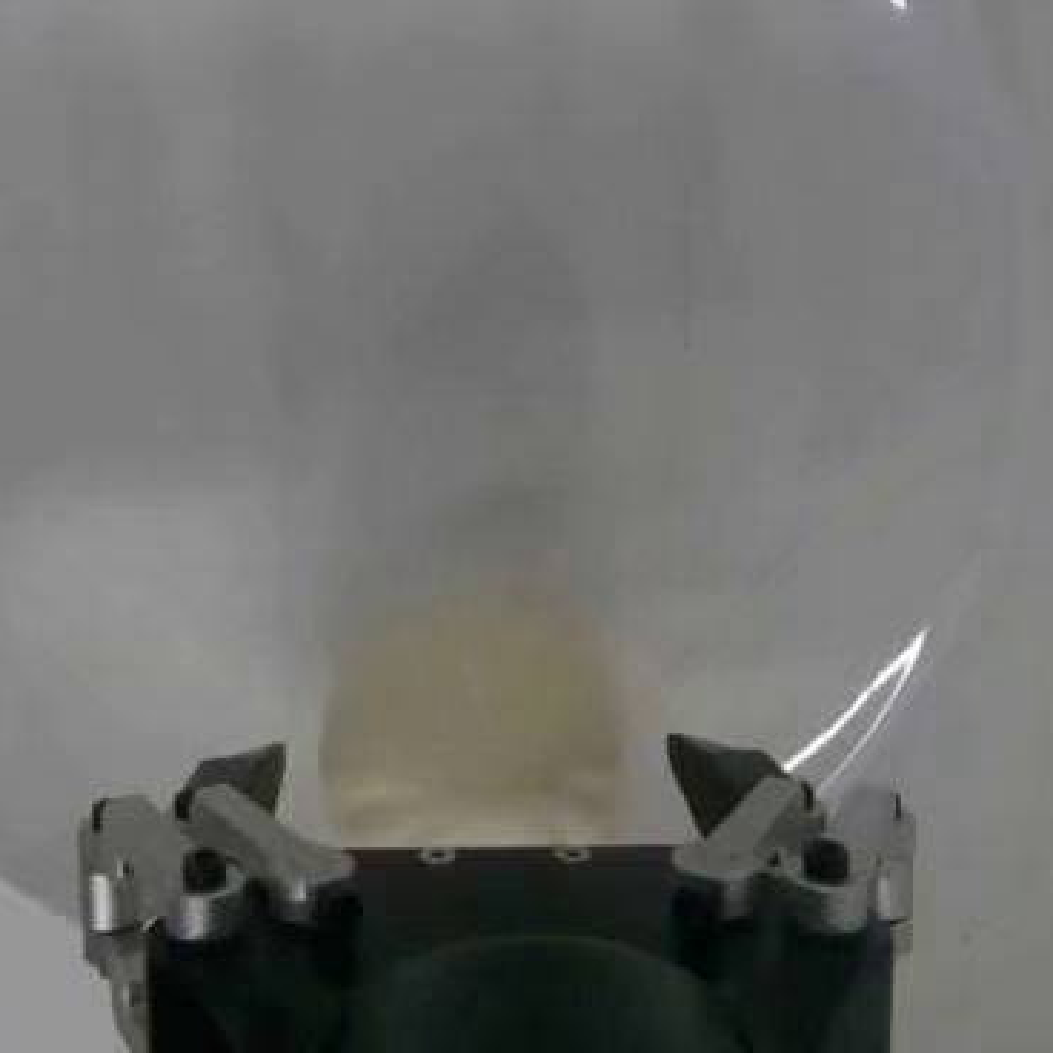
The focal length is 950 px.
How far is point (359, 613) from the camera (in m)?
0.244
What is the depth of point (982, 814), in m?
0.295
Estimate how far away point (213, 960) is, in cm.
13.7
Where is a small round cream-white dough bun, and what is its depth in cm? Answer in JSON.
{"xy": [476, 716], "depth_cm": 25.2}
